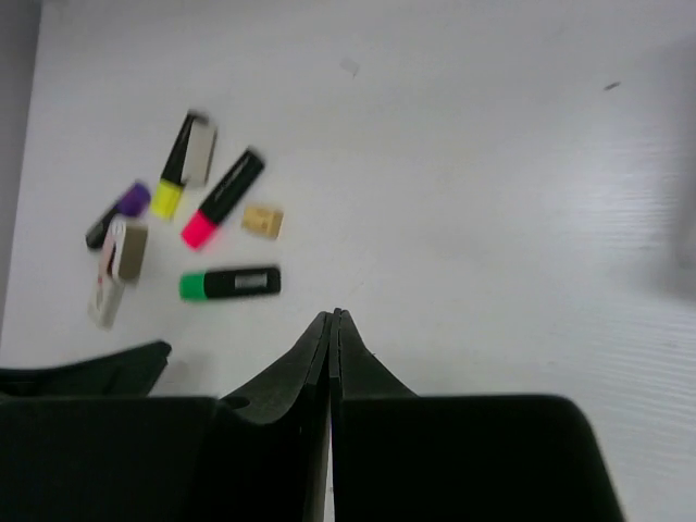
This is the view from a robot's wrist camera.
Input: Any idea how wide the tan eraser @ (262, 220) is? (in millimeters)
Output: 23 mm
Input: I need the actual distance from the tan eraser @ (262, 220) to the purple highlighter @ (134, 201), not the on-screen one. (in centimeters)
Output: 16.9 cm
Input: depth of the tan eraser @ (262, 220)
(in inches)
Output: 13.9 in
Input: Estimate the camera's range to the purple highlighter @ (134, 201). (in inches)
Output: 17.0 in
